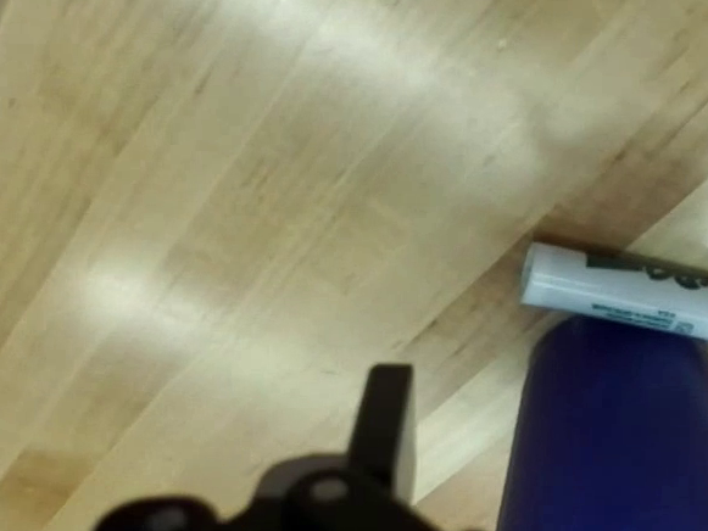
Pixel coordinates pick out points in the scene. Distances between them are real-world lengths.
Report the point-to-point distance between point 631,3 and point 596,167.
4.8 cm
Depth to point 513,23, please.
22.5 cm
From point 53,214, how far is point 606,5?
17.7 cm
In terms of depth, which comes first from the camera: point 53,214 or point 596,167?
point 596,167
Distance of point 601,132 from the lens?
23.8 cm
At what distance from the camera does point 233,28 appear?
24.1 cm
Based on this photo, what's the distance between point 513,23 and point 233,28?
7.2 cm
